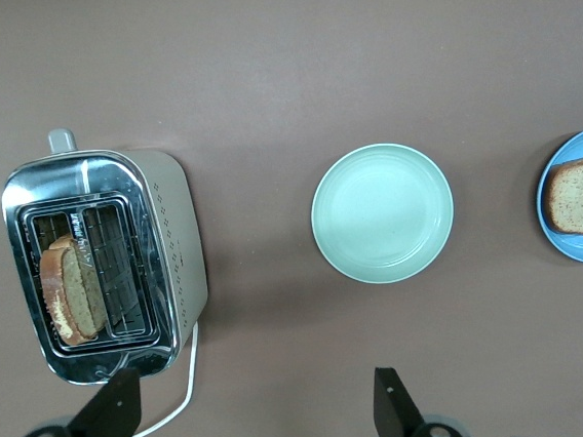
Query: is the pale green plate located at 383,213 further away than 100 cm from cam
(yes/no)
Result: no
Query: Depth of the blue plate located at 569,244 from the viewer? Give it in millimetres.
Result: 581 mm
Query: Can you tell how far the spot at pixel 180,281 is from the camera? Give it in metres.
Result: 0.449 m
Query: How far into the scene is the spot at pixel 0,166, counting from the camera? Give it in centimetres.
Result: 56.1 cm
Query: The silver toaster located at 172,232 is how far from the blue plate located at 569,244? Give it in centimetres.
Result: 55.5 cm
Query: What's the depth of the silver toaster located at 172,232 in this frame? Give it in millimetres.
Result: 451 mm
